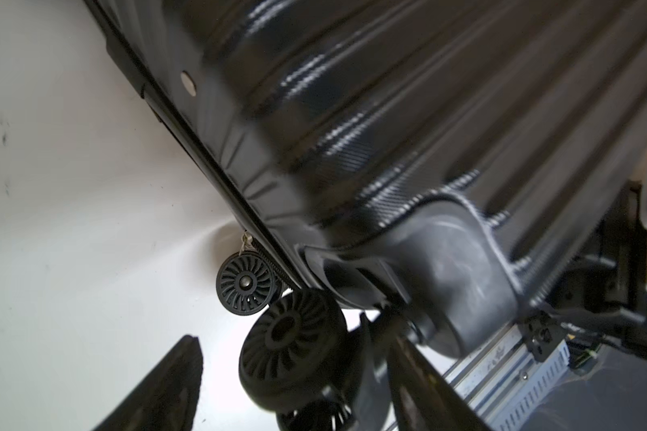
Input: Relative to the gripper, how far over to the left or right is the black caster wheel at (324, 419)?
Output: For the black caster wheel at (324, 419): 1.2cm to the right.
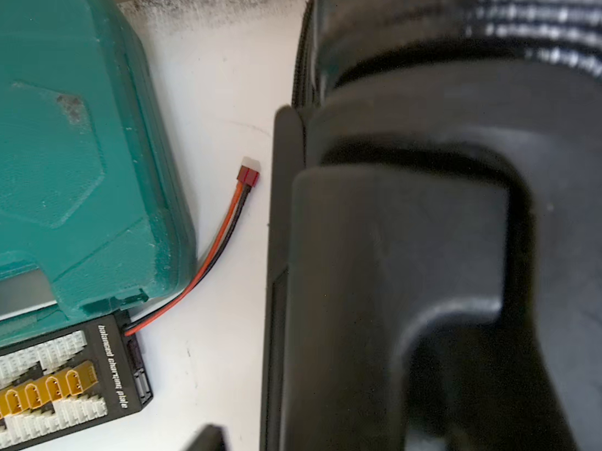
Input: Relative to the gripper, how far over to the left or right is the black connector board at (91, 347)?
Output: For the black connector board at (91, 347): 17.4cm to the left.
